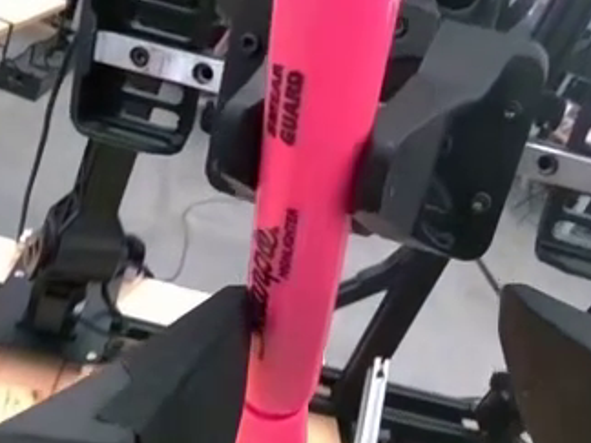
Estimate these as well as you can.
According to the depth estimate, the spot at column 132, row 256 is 816 mm from the camera.
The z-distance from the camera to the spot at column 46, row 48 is 2138 mm.
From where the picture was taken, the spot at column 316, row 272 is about 103 mm away.
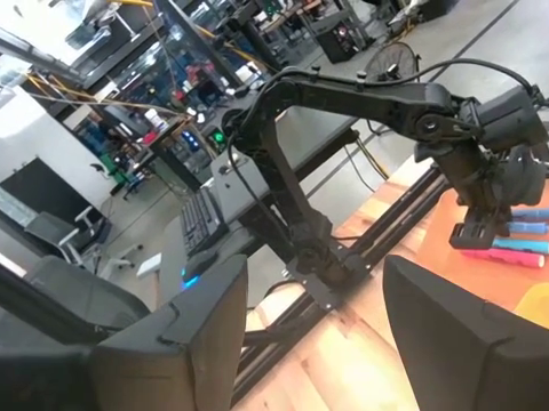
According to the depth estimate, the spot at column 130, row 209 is 5433 mm from the camera.
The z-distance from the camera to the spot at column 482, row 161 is 491 mm.
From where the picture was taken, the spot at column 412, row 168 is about 889 mm away.
